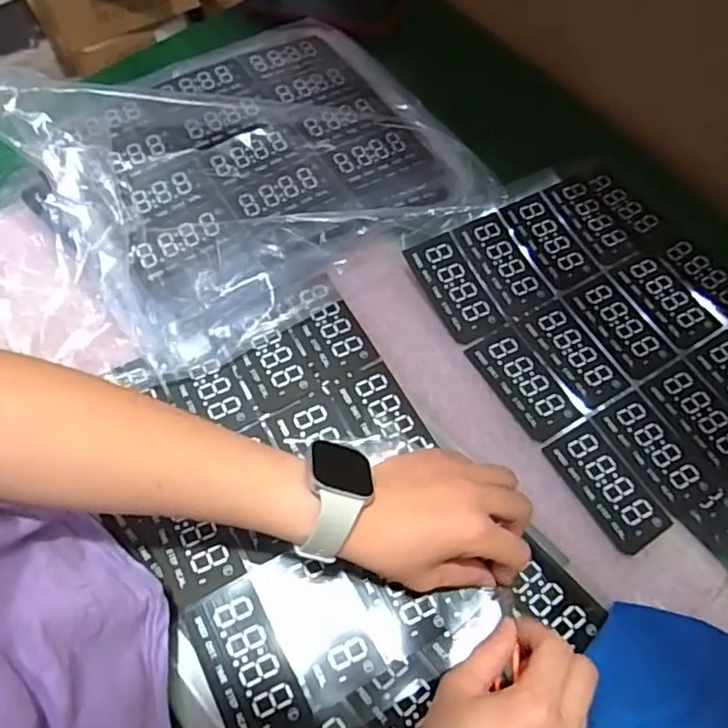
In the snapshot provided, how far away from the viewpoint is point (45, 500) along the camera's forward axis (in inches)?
11.66

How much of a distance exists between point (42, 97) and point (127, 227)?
0.533ft

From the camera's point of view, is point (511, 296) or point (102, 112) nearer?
point (511, 296)

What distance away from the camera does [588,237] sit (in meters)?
0.533

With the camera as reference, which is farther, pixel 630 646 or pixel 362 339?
pixel 362 339

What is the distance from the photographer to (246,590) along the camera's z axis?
39.7cm

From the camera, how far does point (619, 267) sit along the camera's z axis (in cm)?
52.2

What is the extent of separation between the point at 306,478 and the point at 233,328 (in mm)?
171

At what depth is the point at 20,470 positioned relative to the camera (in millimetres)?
281

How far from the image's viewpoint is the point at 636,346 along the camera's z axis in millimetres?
491

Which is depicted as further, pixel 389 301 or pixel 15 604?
pixel 389 301

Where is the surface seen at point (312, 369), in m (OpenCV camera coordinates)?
(-0.040, 0.004, 0.467)

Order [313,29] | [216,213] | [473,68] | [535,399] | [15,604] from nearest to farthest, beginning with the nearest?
[15,604]
[535,399]
[216,213]
[313,29]
[473,68]

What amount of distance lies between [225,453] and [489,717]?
0.194m

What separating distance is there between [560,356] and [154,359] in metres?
0.316

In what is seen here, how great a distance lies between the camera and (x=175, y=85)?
0.577m

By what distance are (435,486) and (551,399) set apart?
5.78 inches

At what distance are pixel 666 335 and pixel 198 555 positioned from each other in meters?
0.399

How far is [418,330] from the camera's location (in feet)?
1.579

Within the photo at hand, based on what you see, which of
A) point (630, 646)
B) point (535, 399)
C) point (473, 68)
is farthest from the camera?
point (473, 68)

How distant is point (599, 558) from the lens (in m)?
0.412

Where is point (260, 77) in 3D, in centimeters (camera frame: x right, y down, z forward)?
(-10.0, -27.7, 58.8)

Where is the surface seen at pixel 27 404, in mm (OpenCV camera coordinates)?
(-154, 18, 278)
